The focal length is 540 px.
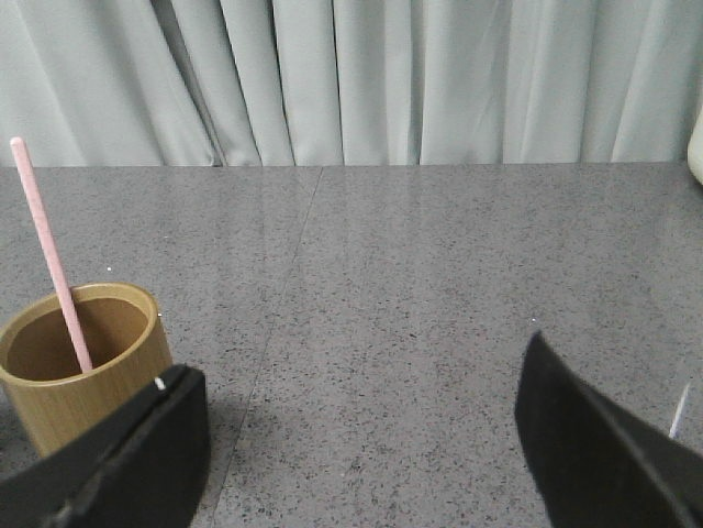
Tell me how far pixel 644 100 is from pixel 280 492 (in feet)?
2.089

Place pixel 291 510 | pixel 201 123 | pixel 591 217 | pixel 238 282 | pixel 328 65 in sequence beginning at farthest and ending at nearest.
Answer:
1. pixel 201 123
2. pixel 328 65
3. pixel 591 217
4. pixel 238 282
5. pixel 291 510

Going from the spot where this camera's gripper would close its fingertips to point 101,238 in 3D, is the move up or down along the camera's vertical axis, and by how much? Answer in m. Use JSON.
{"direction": "up", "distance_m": 0.047}

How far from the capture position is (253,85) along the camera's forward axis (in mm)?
720

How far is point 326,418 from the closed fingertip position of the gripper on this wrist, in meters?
0.289

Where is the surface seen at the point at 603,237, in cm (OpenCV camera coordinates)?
(27.2, -1.5, 58.0)

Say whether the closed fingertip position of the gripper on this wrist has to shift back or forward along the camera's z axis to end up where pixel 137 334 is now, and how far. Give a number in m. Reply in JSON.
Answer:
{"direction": "forward", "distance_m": 0.207}

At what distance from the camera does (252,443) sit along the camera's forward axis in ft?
1.231

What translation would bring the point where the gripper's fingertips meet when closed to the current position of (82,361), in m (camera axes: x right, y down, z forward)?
(-0.154, 0.031, 0.195)

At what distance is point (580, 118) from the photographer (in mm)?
706

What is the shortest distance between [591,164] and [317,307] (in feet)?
1.502

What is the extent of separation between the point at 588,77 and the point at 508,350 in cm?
41.5

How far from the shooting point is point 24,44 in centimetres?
72.0

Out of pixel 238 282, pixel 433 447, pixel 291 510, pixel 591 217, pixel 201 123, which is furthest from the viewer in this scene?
pixel 201 123

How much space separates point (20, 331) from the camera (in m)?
0.296

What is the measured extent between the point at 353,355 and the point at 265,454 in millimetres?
110

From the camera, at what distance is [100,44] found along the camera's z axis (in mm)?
708

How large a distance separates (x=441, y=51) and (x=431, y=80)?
0.038 m

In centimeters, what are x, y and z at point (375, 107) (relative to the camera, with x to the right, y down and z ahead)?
(3.6, -19.4, 72.9)

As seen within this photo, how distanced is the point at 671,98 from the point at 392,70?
0.350 metres

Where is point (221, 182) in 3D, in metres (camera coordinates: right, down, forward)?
(-0.174, -0.095, 0.742)

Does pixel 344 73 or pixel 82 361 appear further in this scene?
pixel 344 73

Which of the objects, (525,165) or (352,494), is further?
(525,165)

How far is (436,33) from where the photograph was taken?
0.663m

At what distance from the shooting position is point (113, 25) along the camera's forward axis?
709 millimetres

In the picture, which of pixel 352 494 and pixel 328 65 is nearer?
pixel 352 494

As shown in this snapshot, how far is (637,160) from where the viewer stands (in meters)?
0.734
